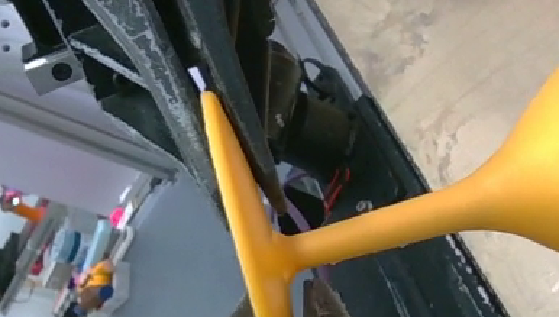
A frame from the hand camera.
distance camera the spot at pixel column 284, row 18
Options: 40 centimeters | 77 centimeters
77 centimeters
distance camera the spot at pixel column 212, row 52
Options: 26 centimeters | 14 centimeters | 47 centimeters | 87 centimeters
14 centimeters
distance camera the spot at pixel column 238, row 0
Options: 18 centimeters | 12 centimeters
18 centimeters
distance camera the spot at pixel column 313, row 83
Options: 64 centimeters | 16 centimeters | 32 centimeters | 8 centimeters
64 centimeters
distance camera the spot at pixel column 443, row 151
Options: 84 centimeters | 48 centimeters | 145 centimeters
48 centimeters
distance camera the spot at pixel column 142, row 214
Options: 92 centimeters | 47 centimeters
92 centimeters
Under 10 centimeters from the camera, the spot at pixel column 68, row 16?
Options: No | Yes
No
